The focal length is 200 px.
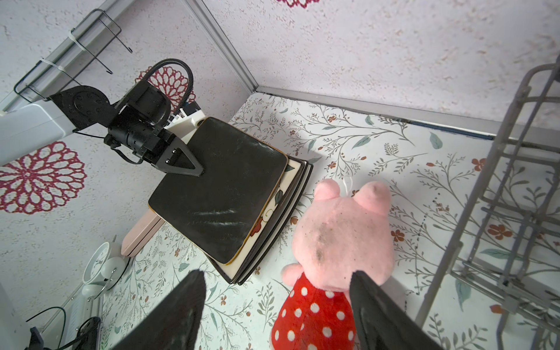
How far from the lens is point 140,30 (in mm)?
521

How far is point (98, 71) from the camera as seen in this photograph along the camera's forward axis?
0.496 metres

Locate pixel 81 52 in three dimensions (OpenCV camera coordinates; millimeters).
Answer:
(-456, -255, 454)

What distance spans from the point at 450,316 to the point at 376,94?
1.096ft

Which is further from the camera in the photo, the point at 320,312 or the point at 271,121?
the point at 271,121

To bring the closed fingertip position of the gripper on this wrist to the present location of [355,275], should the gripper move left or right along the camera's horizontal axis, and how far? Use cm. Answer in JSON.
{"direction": "right", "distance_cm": 3.6}

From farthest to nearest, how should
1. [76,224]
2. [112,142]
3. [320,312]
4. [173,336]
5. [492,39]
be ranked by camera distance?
[76,224] > [112,142] > [492,39] > [320,312] > [173,336]

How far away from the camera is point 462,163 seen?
247mm

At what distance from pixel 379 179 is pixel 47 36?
2.433 feet

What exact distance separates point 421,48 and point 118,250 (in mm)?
789

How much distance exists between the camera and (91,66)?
484 mm

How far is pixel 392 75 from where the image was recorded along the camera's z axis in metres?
0.333

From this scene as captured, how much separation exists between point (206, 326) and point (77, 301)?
0.567 m

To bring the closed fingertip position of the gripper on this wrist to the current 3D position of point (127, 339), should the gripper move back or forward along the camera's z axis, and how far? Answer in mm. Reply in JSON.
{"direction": "back", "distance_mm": 37}

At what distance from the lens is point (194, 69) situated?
2.048ft

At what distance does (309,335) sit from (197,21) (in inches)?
29.00

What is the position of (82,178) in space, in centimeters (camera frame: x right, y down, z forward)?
(-55.9, 2.4, 56.0)

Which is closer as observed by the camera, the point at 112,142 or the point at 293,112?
the point at 112,142

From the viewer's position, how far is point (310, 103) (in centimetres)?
47.5

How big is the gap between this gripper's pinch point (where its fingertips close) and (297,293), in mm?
140

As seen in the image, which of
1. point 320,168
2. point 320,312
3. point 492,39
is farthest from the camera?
point 320,168

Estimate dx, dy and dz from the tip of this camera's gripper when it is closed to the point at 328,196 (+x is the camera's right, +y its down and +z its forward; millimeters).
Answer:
(63, -20, 146)

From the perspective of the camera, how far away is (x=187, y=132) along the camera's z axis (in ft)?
1.364

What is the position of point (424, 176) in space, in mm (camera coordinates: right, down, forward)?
(197, 8, 263)

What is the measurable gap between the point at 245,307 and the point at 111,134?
39.0cm

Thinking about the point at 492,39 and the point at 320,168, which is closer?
the point at 492,39

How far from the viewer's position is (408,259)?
0.227 m
